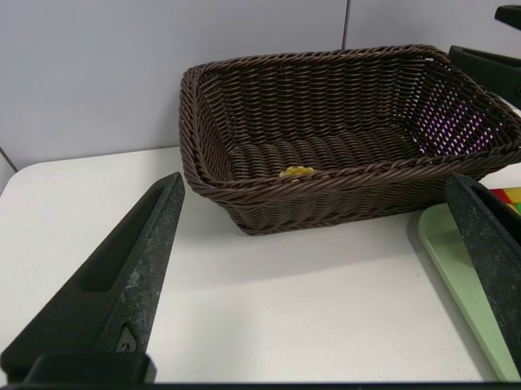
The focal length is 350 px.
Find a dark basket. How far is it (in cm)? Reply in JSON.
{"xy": [374, 115], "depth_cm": 44.3}
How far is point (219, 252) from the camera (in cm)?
33.4
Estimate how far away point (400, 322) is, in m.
0.285
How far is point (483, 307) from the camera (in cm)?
28.7
